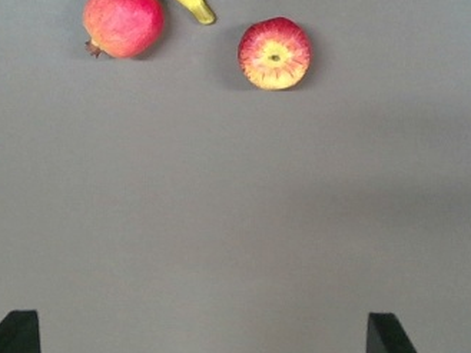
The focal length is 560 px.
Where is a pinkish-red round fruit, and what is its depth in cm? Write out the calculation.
Position in the image: (123, 12)
Edge pixels: (83, 18), (163, 18)
Size in the image = 163 - 83 = 80 px
Actual size ≈ 7.9 cm
Distance = focal length · actual size / size in the image = 560 · 7.9 / 80 = 55.3 cm
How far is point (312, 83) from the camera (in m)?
0.61
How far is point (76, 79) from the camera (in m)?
0.62
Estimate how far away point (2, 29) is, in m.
0.62
